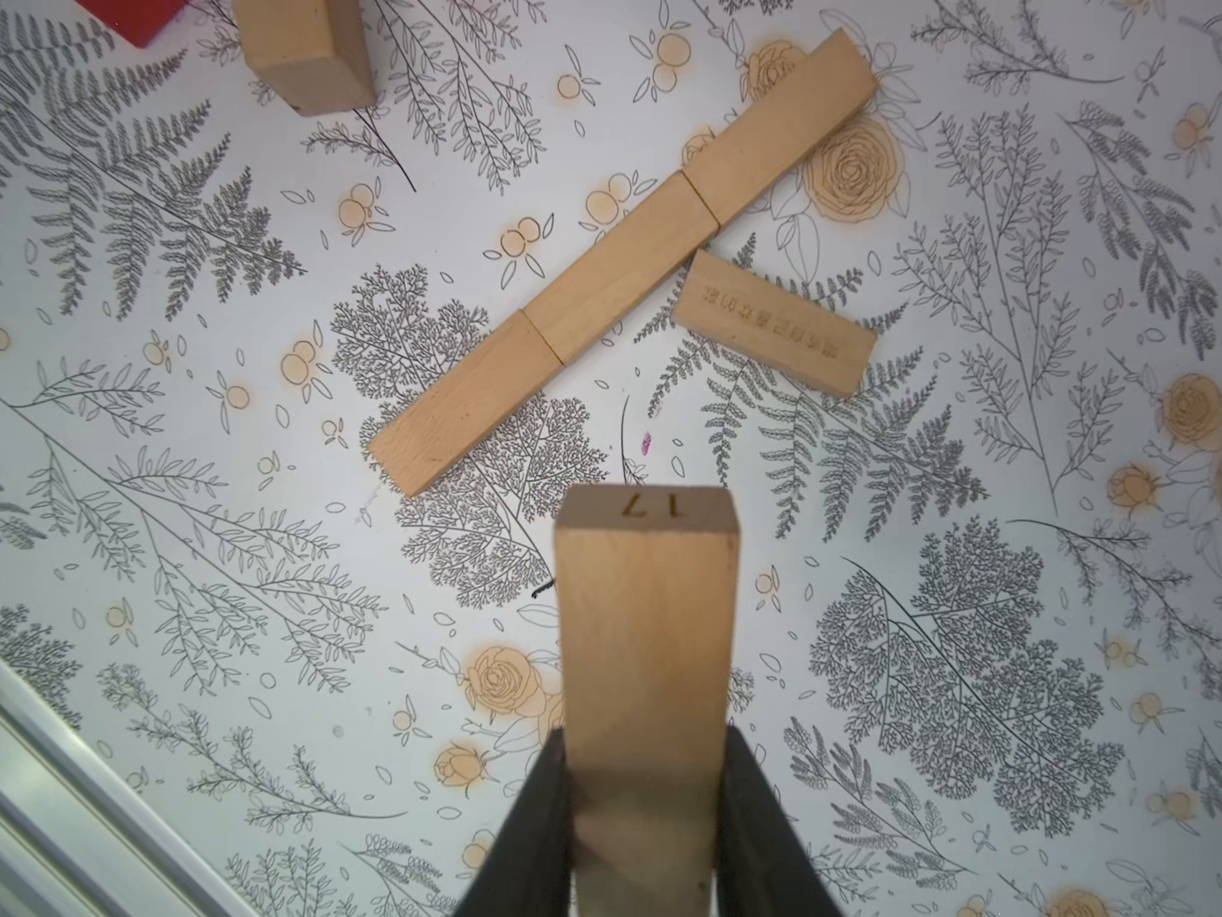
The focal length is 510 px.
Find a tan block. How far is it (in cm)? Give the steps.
Pixel: (779, 329)
Endpoints: (684, 284), (864, 370)
Span in the image = sqrt((864 - 684)^2 + (370 - 284)^2) = 199 px
True span: about 7.5 cm
Distance from the camera = focal length * true span / span in the image = 510 * 7.5 / 199 = 19.2 cm
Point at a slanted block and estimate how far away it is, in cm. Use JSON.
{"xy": [305, 52], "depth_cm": 16.6}
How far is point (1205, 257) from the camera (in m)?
0.215
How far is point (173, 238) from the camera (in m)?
0.194
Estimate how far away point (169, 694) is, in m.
0.207
